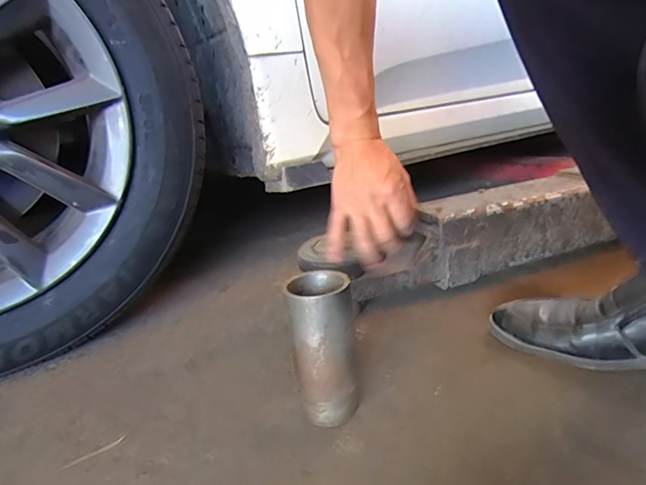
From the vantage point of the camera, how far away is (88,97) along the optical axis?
19.58 inches

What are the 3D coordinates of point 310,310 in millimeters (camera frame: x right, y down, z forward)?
(-10, 54, 334)

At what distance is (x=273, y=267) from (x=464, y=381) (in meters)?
0.44

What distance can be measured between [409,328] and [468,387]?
0.13 meters

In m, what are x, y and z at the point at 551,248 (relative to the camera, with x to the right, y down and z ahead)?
(0.334, 0.009, 0.616)

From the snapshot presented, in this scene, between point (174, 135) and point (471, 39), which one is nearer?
point (174, 135)

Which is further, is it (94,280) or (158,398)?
(94,280)

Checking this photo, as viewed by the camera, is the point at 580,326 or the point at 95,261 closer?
the point at 580,326

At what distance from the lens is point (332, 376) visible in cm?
35.7

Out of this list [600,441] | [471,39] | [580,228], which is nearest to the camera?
[600,441]

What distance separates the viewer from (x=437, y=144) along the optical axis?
92.4 cm

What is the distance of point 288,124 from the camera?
2.178 feet

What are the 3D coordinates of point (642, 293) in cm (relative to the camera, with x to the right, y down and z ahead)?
(29.0, 4.7, 38.4)

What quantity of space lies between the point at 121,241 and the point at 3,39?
247 millimetres

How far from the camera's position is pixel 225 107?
2.462 ft

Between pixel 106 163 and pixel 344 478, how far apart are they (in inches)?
17.93

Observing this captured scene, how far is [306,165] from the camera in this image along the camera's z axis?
0.69 m

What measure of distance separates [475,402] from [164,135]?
0.47 metres

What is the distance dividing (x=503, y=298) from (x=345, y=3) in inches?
17.23

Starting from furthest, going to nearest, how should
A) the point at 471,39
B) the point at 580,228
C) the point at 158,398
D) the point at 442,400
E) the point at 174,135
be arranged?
the point at 471,39
the point at 580,228
the point at 174,135
the point at 158,398
the point at 442,400

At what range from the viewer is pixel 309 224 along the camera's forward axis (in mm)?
1011

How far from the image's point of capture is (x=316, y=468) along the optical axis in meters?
0.33

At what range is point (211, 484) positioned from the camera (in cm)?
32.9
